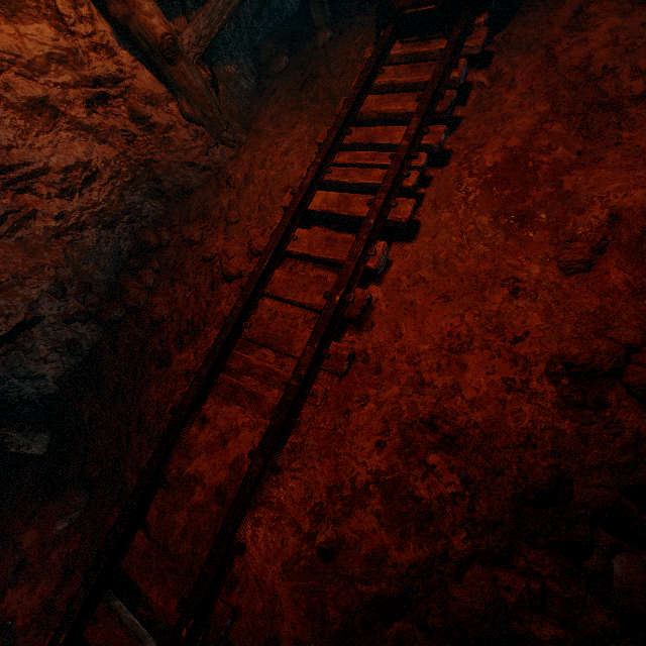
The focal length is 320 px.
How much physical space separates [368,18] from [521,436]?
5011 mm

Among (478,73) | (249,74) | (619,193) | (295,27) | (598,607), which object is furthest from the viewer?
(295,27)

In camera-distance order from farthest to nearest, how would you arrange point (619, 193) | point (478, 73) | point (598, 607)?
point (478, 73)
point (619, 193)
point (598, 607)

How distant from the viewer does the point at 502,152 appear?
2578mm

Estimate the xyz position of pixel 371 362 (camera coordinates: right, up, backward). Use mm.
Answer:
(322, -262, -2123)

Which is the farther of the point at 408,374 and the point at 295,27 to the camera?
the point at 295,27

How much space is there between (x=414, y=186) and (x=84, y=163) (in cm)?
321

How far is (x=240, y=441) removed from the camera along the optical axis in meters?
2.09

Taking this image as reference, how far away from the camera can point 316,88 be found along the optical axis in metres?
3.99

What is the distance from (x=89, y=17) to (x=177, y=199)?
1626 mm

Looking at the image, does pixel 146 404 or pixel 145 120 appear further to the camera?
pixel 145 120

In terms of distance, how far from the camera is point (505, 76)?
3.03m

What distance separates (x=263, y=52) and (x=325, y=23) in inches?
38.8

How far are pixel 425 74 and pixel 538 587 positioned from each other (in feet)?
12.5

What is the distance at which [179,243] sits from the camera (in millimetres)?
3547

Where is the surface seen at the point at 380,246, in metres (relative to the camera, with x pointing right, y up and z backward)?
(0.41, 0.55, -2.35)

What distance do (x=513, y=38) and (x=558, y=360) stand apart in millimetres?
3379

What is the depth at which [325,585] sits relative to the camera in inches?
65.2

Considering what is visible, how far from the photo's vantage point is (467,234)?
7.87 ft

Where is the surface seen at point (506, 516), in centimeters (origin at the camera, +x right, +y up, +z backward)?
(94, -99, -165)

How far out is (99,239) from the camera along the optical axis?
3523mm

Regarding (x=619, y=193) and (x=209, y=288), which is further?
(x=209, y=288)

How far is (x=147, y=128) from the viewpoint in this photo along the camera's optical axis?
335 cm
